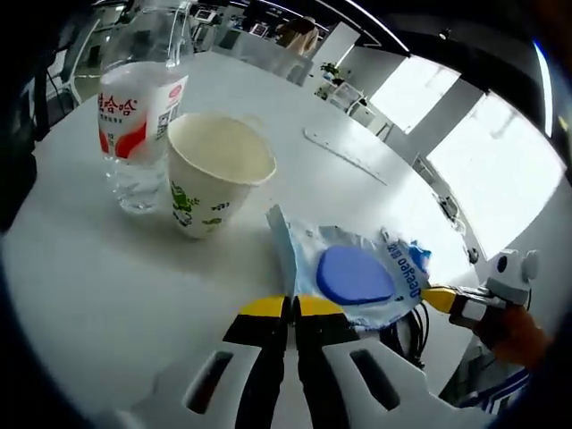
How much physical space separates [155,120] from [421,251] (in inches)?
16.52

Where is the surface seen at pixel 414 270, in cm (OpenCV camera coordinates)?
(15.4, 7.2, 19.4)

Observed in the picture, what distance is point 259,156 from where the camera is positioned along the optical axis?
12.3 centimetres

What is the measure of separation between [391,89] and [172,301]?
456.1 centimetres

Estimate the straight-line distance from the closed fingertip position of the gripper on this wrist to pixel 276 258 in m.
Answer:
0.048

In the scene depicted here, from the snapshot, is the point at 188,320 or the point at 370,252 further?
the point at 370,252

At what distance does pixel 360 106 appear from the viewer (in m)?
2.733

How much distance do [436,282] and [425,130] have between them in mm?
3077

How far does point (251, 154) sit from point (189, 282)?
0.104 meters

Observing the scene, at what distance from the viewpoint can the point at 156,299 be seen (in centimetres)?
9.6

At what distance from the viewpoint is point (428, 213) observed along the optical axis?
25.93 inches

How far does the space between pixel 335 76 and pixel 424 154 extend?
207.0 cm

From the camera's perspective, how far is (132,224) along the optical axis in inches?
4.42

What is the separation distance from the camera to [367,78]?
3605 mm

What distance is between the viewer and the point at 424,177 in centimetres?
201.8

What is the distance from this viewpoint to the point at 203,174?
8.4 cm

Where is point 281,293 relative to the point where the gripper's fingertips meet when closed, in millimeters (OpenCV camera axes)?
(-6, 18, 27)

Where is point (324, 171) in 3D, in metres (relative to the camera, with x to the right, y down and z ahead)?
(0.058, -0.074, 0.323)

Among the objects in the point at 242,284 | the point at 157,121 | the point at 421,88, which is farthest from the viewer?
the point at 421,88

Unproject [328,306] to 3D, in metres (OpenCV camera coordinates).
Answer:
(0.019, 0.049, 0.090)

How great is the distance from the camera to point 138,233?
11.2 centimetres

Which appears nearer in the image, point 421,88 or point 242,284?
point 242,284

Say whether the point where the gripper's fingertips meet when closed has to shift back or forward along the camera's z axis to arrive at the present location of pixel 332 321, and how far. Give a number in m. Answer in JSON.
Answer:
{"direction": "back", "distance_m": 0.048}

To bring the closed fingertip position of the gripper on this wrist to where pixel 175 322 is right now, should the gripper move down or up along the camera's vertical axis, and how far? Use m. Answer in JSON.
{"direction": "down", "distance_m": 0.023}

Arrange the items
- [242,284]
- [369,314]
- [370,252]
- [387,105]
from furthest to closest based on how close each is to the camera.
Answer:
[387,105]
[370,252]
[369,314]
[242,284]

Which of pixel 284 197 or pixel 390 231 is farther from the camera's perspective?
pixel 390 231

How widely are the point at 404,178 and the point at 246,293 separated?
0.822 metres
